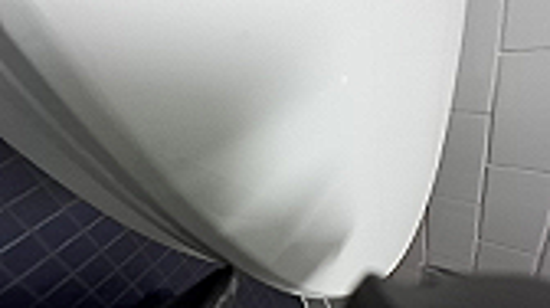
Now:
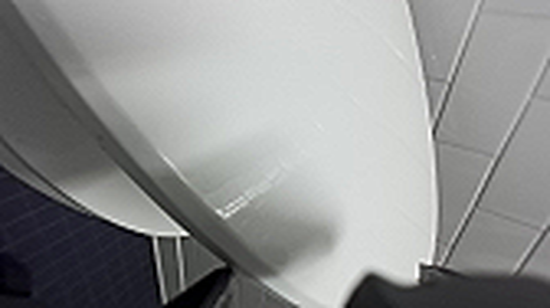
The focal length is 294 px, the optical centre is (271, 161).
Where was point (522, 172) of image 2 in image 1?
out of view
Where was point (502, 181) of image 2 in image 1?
out of view
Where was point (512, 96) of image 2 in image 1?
out of view
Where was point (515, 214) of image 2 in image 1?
out of view
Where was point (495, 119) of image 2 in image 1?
out of view
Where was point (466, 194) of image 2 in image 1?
out of view
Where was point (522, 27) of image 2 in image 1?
out of view
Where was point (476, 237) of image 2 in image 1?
out of view
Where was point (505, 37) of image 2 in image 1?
out of view
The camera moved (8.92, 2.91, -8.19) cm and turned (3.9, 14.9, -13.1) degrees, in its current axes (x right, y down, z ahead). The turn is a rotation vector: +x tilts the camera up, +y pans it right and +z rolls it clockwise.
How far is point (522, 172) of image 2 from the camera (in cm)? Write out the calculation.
Match in image 1: out of view, so can't triangulate
Depth: about 38.7 cm
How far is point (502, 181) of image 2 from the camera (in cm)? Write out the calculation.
Match in image 1: out of view, so can't triangulate
Depth: about 40.0 cm
